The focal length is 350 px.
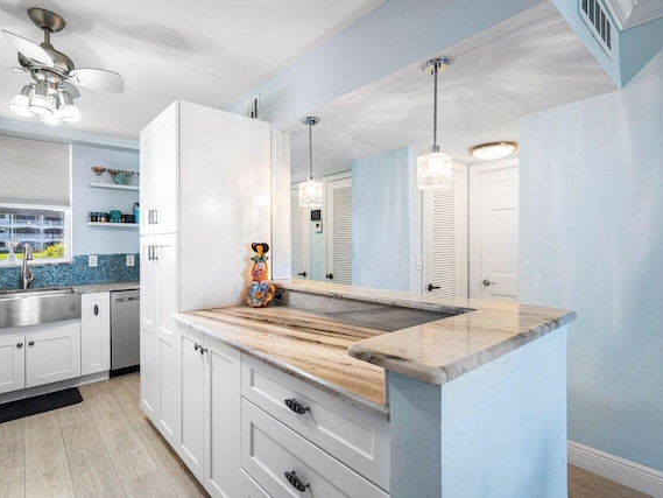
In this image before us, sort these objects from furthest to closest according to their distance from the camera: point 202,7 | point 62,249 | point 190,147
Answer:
1. point 62,249
2. point 190,147
3. point 202,7

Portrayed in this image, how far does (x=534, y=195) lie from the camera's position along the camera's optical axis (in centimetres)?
233

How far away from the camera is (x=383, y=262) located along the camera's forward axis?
3557 mm

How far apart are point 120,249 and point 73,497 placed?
9.12 ft

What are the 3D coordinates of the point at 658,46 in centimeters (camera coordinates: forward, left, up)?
(180, -163, 101)

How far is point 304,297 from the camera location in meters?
2.23

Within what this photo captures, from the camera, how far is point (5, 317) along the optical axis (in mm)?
2777

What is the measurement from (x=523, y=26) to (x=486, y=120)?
119 cm

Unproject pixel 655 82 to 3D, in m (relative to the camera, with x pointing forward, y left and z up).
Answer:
(1.83, -1.63, 0.84)

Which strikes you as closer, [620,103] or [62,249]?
[620,103]

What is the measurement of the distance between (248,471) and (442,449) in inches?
39.3

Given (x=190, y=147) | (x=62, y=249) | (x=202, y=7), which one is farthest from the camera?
(x=62, y=249)

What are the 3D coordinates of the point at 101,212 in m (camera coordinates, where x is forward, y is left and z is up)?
(3.84, 2.52, 0.40)

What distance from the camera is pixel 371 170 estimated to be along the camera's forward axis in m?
3.68

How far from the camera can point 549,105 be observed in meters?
2.19

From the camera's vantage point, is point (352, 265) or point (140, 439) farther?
point (352, 265)

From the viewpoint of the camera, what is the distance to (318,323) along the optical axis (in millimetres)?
1842

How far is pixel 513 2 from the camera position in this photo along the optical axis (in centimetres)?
132

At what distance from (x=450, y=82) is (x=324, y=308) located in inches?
55.7

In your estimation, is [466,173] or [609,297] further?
[466,173]

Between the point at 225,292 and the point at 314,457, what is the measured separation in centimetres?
139

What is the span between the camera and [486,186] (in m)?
3.69

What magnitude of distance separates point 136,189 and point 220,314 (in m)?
2.77
